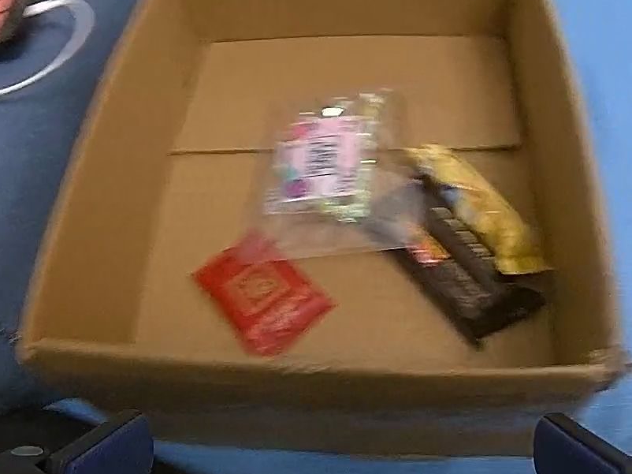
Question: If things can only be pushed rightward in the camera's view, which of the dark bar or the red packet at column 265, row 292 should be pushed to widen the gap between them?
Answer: The dark bar

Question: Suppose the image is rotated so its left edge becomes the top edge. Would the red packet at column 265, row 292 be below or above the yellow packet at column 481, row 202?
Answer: Above

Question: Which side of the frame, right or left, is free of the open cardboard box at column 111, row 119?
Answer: Right

